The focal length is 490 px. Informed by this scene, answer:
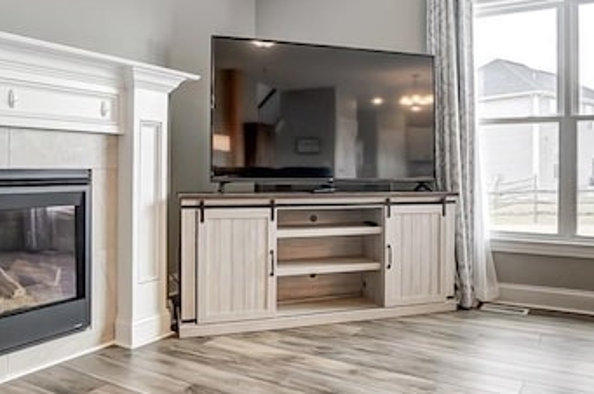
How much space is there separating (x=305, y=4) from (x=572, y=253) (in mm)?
2765

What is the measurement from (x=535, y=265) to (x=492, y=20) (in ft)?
5.77

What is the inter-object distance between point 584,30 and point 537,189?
1100mm

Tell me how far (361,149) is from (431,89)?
650 mm

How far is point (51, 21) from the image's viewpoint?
2.37 m

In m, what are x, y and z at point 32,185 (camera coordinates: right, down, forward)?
(-1.18, -0.06, 2.31)

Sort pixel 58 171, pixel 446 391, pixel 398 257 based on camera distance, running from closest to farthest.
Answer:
pixel 446 391
pixel 58 171
pixel 398 257

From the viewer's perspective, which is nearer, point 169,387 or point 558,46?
point 169,387

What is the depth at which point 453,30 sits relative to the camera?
3.30 metres

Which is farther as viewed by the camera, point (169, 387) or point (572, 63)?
point (572, 63)

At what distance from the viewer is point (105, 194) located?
264cm

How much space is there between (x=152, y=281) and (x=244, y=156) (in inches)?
34.3

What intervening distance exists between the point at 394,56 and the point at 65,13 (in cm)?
193

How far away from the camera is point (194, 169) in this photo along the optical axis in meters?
3.55

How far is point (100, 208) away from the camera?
262 centimetres

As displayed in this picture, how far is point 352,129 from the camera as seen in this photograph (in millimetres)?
3142

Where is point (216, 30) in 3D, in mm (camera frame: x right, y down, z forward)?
(-610, -1304, 3829)

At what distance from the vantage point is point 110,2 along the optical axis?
8.68 feet

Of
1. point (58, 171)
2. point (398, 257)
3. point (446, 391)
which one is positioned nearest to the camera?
point (446, 391)

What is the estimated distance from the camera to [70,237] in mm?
2521

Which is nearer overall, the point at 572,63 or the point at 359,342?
the point at 359,342

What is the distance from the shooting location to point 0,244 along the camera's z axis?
2.28m

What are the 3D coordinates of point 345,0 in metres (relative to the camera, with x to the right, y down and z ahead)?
(0.40, -1.57, 3.83)
